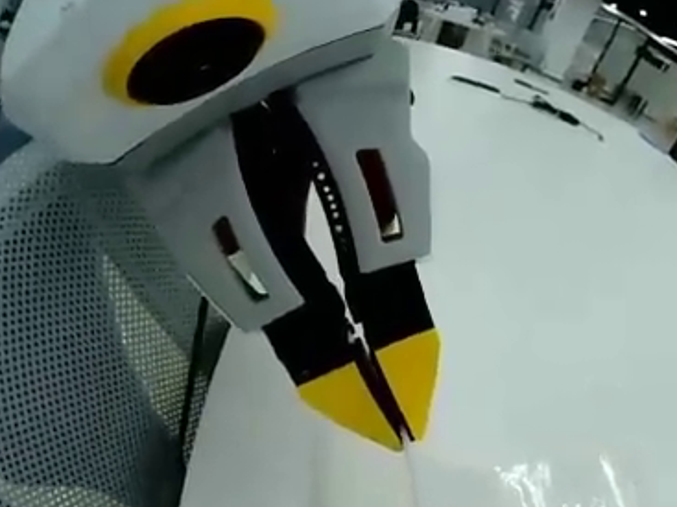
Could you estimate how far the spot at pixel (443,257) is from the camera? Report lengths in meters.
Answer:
~0.325 meters
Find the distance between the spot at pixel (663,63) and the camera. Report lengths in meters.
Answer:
~3.471 meters
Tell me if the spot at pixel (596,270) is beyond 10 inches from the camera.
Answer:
yes
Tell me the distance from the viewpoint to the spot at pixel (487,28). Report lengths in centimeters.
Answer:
~402.9 centimeters
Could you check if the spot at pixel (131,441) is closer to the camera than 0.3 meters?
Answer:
yes
